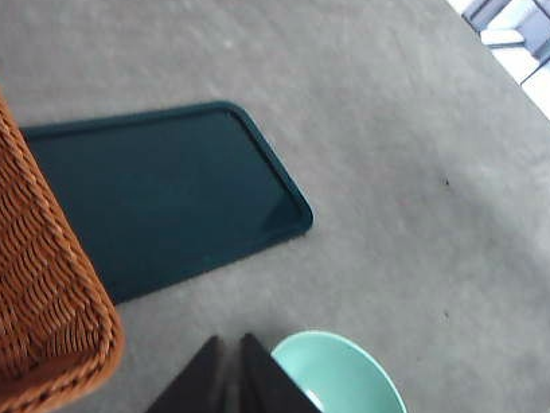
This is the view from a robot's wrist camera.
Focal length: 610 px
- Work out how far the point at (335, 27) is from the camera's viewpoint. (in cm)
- 83.4 cm, roughly.
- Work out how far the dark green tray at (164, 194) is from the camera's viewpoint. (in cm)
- 50.9 cm, roughly.
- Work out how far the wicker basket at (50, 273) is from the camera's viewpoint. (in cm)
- 37.0 cm, roughly.
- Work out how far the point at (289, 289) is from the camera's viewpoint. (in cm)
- 52.5 cm, roughly.
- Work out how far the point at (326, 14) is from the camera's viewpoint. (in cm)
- 84.1 cm, roughly.
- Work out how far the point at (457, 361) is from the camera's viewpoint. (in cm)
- 58.0 cm, roughly.
